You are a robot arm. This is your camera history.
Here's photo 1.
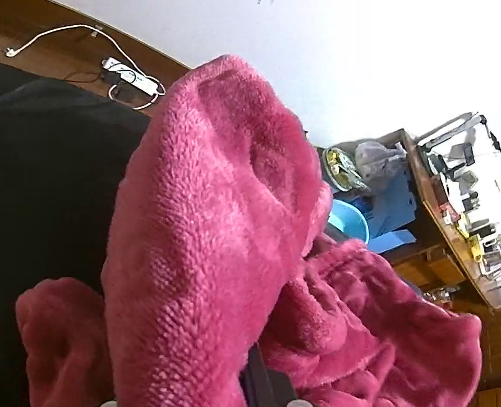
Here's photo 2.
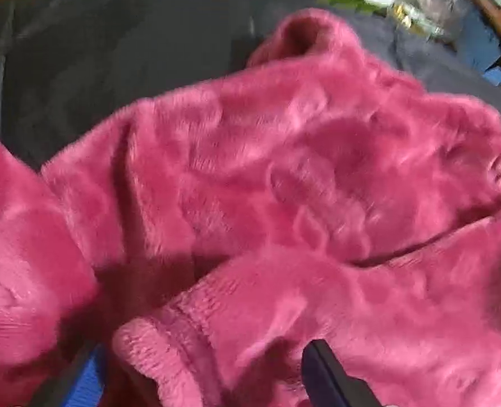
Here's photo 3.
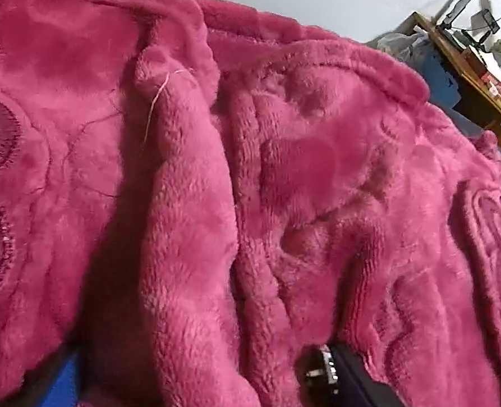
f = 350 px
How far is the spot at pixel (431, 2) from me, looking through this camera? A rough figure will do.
1239 mm

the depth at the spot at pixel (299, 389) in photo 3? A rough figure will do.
96 mm

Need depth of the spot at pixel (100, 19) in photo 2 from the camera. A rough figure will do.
238 mm

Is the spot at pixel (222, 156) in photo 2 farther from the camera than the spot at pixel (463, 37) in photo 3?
nope

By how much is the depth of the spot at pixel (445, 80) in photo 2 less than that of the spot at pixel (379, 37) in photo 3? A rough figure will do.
1075 mm

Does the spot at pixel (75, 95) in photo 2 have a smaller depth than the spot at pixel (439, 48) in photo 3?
yep

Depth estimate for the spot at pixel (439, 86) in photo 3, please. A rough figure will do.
1299 mm

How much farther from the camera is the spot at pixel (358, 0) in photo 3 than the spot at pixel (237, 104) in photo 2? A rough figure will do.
1092 mm

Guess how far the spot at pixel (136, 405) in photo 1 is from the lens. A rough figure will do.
60 mm

